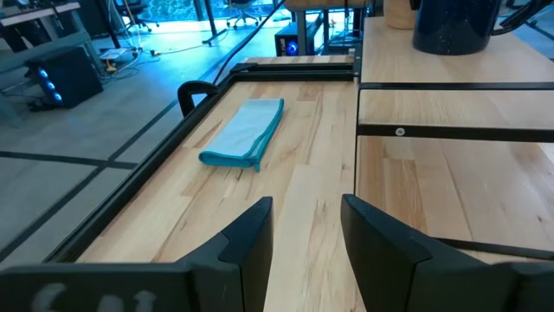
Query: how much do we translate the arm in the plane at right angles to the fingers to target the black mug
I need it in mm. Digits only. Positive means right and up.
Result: [194, 92]
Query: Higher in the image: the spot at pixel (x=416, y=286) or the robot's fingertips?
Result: the robot's fingertips
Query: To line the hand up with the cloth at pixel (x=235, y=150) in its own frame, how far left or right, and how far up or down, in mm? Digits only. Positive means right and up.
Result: [-83, -88]
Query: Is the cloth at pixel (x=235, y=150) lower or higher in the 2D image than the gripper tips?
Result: higher
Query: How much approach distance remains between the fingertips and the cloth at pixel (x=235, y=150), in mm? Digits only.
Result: 338
